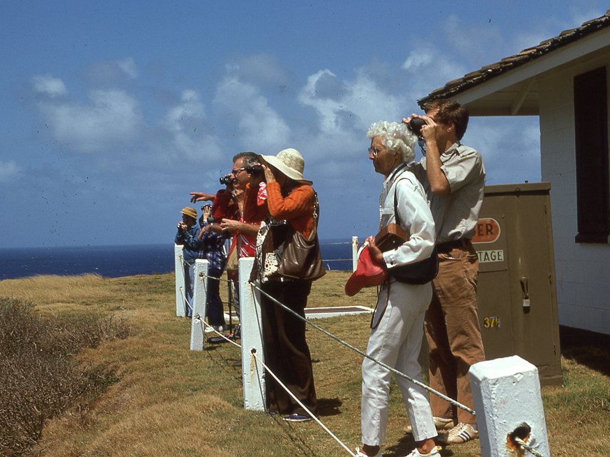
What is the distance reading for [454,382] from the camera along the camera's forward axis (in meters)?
4.99

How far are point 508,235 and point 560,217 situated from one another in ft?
10.9

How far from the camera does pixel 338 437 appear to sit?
5.25 m

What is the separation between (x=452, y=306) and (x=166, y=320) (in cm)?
823

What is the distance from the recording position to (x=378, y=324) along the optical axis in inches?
156

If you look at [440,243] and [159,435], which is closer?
[440,243]

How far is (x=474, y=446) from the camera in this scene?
4626mm

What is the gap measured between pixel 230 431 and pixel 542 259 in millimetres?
2790

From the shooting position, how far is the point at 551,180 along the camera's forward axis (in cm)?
903

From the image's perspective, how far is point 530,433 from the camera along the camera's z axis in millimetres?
2095

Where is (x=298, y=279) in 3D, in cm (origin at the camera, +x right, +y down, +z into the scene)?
(-5, 37, 544)

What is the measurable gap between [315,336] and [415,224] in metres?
6.00

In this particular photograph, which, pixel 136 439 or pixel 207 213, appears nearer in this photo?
pixel 136 439

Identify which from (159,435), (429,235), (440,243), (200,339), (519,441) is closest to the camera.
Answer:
(519,441)

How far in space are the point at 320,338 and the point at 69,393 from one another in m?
3.13

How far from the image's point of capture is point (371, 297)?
579 inches

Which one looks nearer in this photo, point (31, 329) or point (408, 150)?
point (408, 150)

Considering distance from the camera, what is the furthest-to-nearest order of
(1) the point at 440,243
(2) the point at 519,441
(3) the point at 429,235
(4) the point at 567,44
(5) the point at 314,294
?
(5) the point at 314,294
(4) the point at 567,44
(1) the point at 440,243
(3) the point at 429,235
(2) the point at 519,441

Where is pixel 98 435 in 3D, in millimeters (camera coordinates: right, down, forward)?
(-1756, 1760, 6413)

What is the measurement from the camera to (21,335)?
1059 cm

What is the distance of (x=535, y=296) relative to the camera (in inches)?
234

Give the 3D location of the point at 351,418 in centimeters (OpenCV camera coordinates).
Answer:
(36, 145, 571)

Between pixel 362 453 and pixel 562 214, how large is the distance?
18.8 ft
